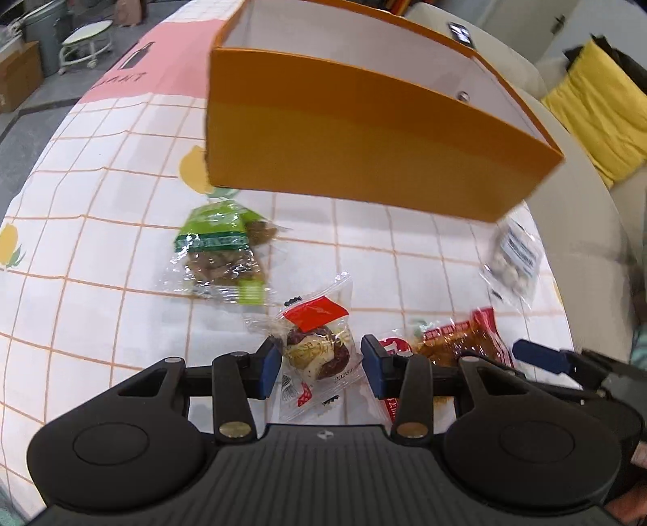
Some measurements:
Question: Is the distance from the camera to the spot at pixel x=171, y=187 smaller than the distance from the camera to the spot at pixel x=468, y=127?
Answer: no

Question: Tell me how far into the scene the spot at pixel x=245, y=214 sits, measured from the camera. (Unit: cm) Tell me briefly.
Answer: The spot at pixel x=245, y=214 lies at roughly 17.1 centimetres from the camera.

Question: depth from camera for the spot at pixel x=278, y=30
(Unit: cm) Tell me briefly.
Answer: From where the picture was taken, the spot at pixel x=278, y=30 is about 26.5 centimetres away.

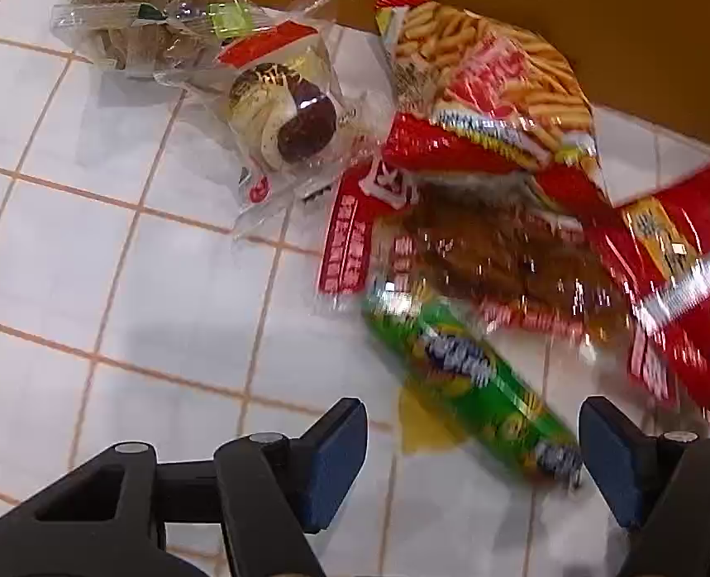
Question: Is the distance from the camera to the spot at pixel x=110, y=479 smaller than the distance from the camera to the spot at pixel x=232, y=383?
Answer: yes

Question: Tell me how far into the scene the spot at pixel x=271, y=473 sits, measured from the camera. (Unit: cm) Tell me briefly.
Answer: The spot at pixel x=271, y=473 lies at roughly 9.4 centimetres from the camera.

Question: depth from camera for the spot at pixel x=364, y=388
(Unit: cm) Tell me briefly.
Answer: From where the picture was taken, the spot at pixel x=364, y=388 is about 18.7 centimetres away.

